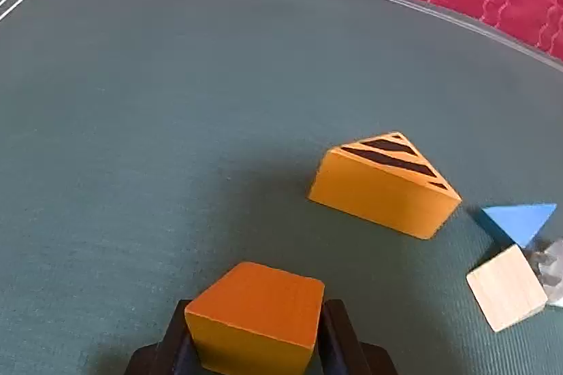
Would the pale cube located at 506,289 appear on the right or left if this photo were shown mirrored? -> Left.
If the camera rolled a full turn around its lens axis, which side of the image would the pale cube located at 506,289 be on, left or right? -> Right.
Counting sideways only, which of the striped orange wedge located at 384,186 or the orange wooden block located at 254,325 sits farther from the left side of the frame? -> The striped orange wedge.
Dragging a cursor across the photo from the right edge to the left edge, which would it pass first, the blue triangle located at 519,220 or the orange wooden block located at 254,325? -> The blue triangle.
For someone standing across from the camera and looking straight back at it, is the blue triangle located at 519,220 to the right or left of the striped orange wedge located at 384,186? -> Left.
